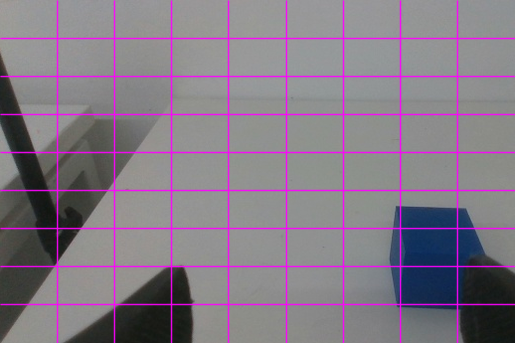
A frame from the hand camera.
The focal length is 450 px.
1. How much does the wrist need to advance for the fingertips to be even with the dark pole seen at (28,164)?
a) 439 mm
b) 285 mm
b)
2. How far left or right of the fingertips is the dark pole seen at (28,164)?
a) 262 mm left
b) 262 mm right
a)
